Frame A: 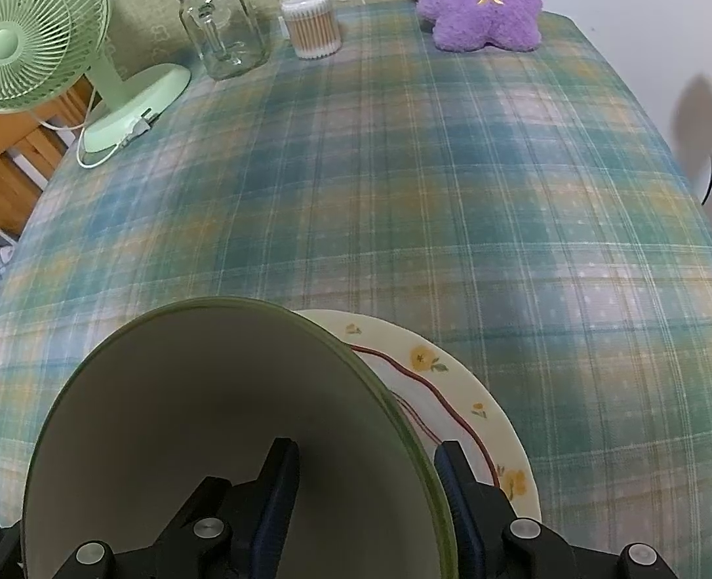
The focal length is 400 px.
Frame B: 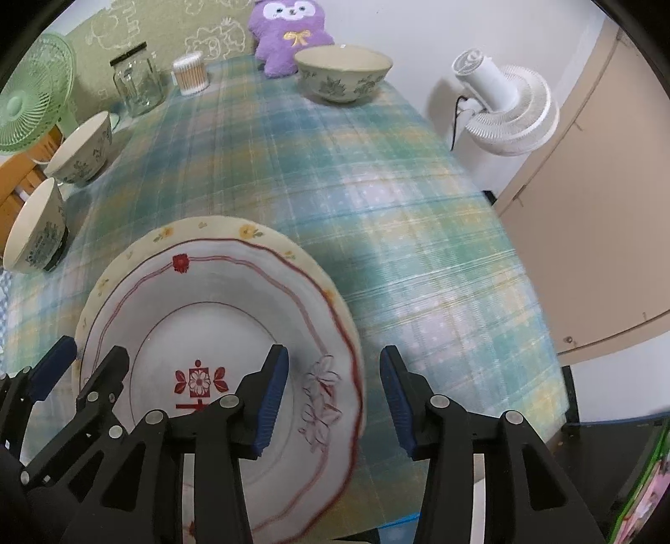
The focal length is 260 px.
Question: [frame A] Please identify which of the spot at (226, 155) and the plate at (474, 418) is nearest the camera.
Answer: The plate at (474, 418).

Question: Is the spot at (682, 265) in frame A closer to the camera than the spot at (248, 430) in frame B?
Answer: No.

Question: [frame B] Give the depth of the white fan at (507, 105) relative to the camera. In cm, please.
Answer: 38.1 centimetres.

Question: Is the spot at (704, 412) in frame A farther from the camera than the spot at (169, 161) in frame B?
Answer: No.

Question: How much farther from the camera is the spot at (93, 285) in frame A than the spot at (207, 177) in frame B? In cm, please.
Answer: 7.3 centimetres.

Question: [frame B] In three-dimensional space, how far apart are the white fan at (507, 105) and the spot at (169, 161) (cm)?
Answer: 67.2 centimetres.

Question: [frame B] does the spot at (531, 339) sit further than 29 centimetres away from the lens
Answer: No.

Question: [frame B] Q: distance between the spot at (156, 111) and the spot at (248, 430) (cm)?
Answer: 50.1 centimetres.

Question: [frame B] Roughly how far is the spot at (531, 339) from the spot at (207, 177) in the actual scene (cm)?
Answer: 34.7 centimetres.

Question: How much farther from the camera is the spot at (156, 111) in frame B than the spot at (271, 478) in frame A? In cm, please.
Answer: 19.9 centimetres.

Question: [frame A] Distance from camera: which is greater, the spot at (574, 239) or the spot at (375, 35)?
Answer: The spot at (375, 35).

